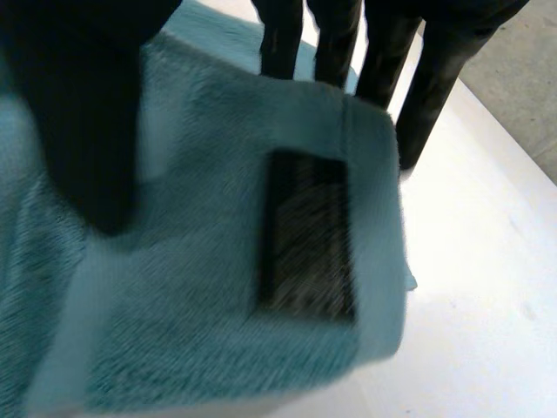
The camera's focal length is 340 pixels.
Q1. So how far away from us is the point at (523, 132) in this picture? Roughly is fine.
A1. around 58 cm

Q2. Measure the straight-line distance from the point at (530, 105) to the point at (459, 91). Roughly is fine.
A2. around 11 cm

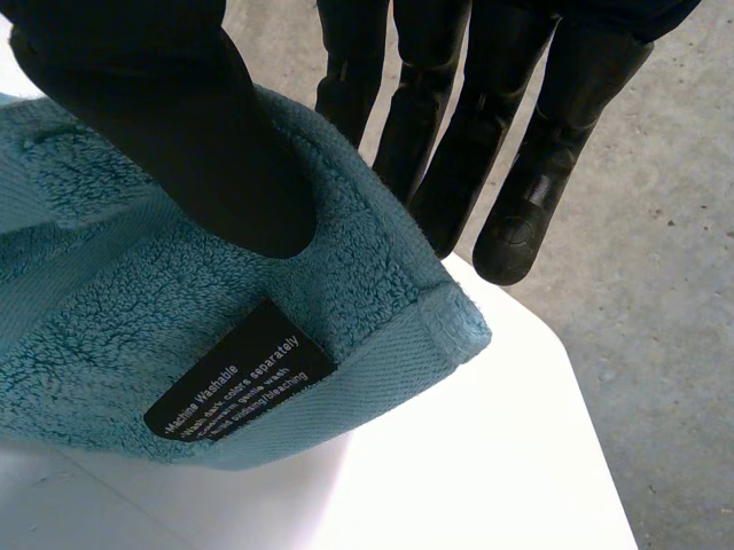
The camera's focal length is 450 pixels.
Q3. So how far away from us is the point at (625, 148) in this picture? Roughly is fine.
A3. around 57 cm

Q4. Measure the straight-line distance from the point at (653, 501) to the point at (490, 534). Roughly is fine.
A4. around 66 cm

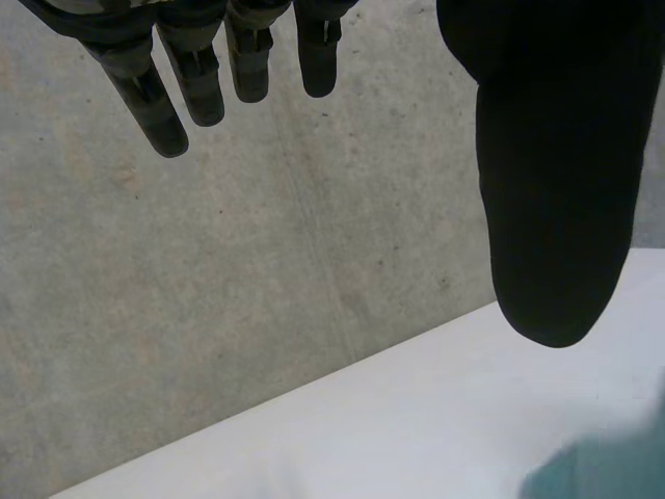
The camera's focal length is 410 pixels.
Q5. So how far away from us is the towel at (608, 469) in this picture? Roughly is fine.
A5. around 36 cm

Q6. Measure the straight-line distance from the towel at (608, 469) to the point at (320, 379). Roughly is fine.
A6. around 43 cm

